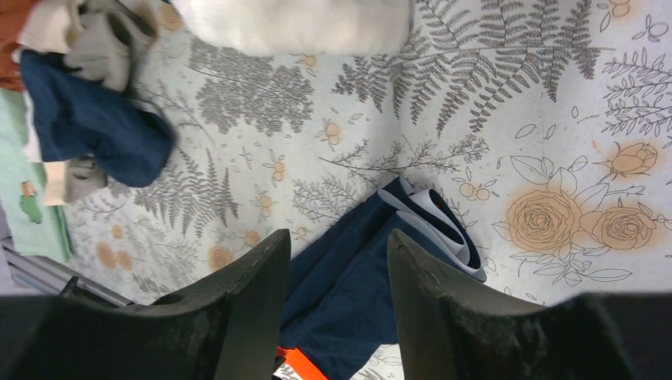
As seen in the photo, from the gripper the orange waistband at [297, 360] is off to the left.
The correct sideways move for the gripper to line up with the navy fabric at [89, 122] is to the left.
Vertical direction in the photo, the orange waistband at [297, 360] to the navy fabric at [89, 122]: up.
